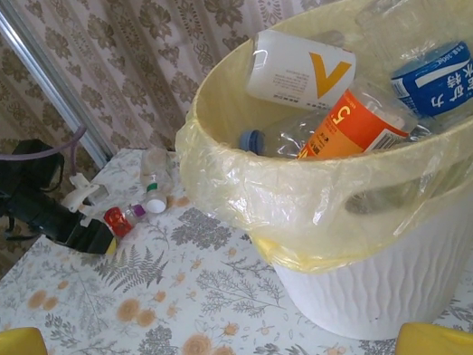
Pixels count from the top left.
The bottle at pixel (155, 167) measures 6cm across.
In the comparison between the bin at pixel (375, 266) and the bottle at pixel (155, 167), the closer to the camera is the bin.
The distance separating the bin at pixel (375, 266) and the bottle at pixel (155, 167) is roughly 53cm.
